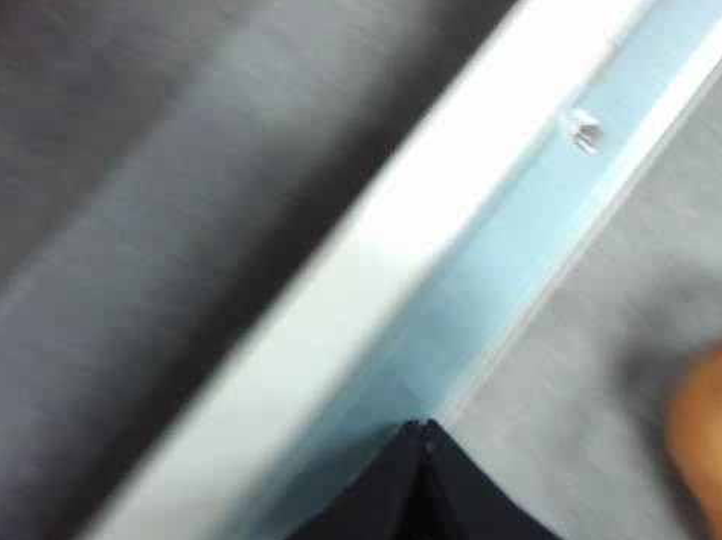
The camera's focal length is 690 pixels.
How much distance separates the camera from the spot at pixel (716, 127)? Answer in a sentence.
The spot at pixel (716, 127) lies at roughly 192 millimetres from the camera.
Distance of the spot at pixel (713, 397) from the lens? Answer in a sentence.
In camera coordinates, the spot at pixel (713, 397) has a depth of 152 millimetres.
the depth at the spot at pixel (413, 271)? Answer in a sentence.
The camera is separated from the spot at pixel (413, 271) by 137 millimetres.
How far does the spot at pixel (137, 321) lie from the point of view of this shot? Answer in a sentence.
The distance between the lens and the spot at pixel (137, 321) is 180 millimetres.
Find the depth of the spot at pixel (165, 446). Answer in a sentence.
The camera sees the spot at pixel (165, 446) at a depth of 132 millimetres.
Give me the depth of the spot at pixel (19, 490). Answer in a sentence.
From the lens, the spot at pixel (19, 490) is about 174 millimetres away.
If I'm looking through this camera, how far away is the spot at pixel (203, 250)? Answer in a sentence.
Along the camera's viewing axis, the spot at pixel (203, 250) is 182 millimetres out.
